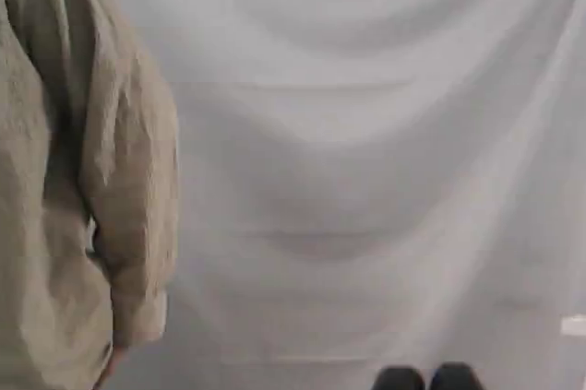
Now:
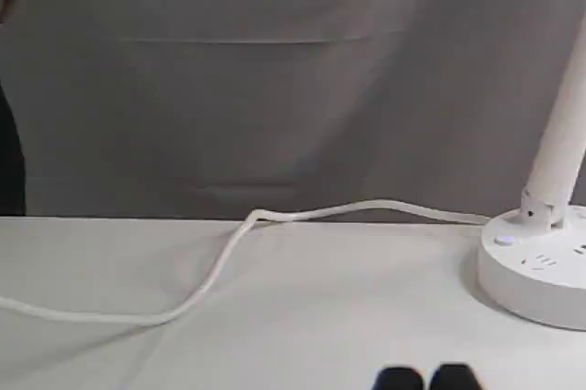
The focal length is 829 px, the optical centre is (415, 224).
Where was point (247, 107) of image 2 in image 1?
out of view
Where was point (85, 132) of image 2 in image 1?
out of view
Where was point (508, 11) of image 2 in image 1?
[525, 332]
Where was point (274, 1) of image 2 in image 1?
[328, 324]
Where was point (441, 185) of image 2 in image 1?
out of view
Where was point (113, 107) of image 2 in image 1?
out of view
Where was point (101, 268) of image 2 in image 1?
out of view
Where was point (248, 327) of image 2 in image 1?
out of view
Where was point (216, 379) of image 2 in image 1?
out of view
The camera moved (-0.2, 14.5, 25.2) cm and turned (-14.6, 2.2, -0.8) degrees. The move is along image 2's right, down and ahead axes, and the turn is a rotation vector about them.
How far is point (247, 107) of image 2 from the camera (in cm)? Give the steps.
Same point in image 1: out of view, so can't triangulate
Depth ≈ 142.3 cm
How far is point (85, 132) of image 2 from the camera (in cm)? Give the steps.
Same point in image 1: out of view, so can't triangulate
Depth ≈ 145.4 cm
